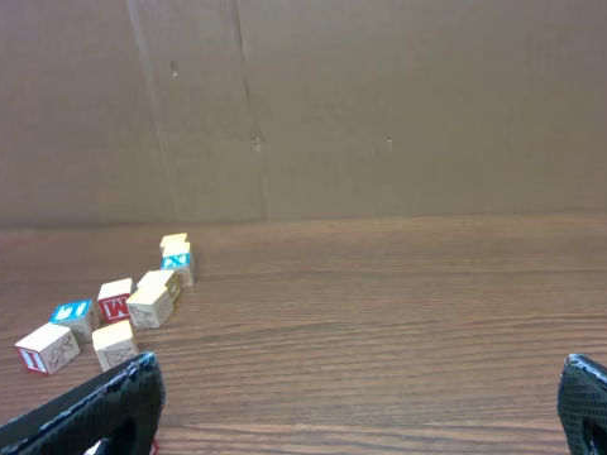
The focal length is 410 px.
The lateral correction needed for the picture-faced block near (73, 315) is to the left.
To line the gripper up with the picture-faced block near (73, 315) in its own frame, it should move 27.3 centimetres left and 16.8 centimetres down.
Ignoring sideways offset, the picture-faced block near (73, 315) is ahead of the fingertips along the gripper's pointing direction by 24.4 centimetres.
